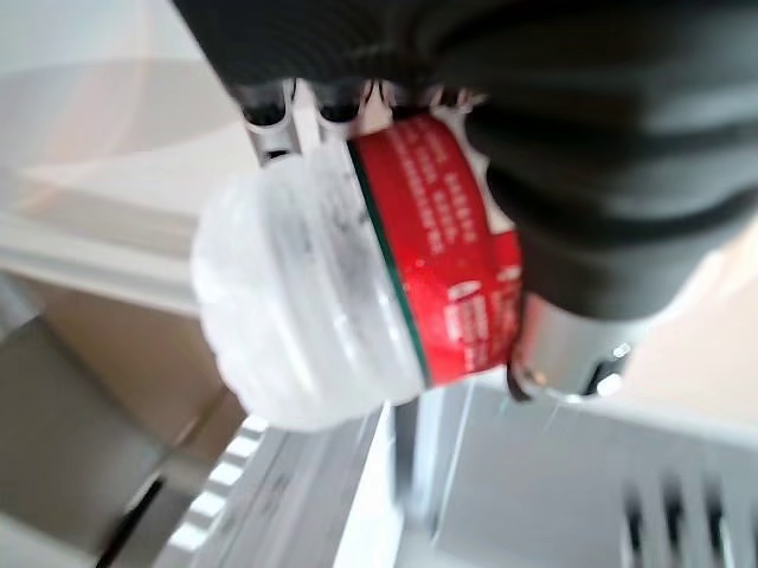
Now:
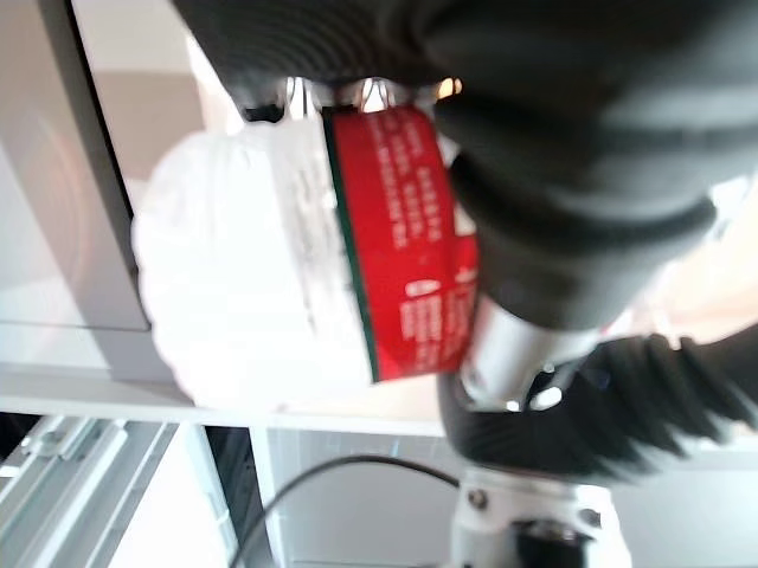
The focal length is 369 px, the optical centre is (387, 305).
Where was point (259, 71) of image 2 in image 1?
on the gripper
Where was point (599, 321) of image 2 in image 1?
on the gripper
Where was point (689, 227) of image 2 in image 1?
on the gripper
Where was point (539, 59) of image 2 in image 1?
on the gripper
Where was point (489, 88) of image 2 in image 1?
on the gripper
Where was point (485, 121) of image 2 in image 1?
on the gripper
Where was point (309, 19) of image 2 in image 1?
on the gripper
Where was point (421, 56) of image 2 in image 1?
on the gripper
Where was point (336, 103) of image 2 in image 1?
on the gripper
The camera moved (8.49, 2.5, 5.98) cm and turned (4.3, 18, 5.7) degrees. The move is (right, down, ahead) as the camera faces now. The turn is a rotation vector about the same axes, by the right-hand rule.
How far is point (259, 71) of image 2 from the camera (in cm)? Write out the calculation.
Same point in image 1: it moves with the camera, so can't triangulate
Estimated depth ≈ 7.6 cm
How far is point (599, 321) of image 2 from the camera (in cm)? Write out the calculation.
Same point in image 1: it moves with the camera, so can't triangulate
Estimated depth ≈ 7.1 cm
